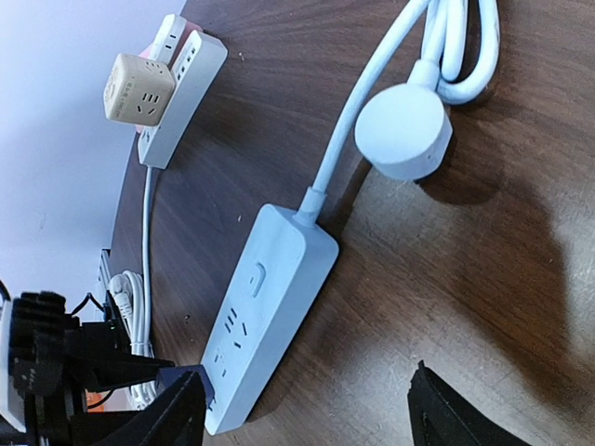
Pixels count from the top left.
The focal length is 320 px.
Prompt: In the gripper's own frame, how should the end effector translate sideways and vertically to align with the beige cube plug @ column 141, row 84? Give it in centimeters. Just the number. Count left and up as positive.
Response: +15.2, +10.4

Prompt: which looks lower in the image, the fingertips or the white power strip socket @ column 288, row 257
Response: the fingertips

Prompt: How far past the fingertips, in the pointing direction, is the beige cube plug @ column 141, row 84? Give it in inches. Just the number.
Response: 8.6

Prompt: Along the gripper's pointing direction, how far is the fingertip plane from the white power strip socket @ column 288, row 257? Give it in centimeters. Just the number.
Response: 6.8

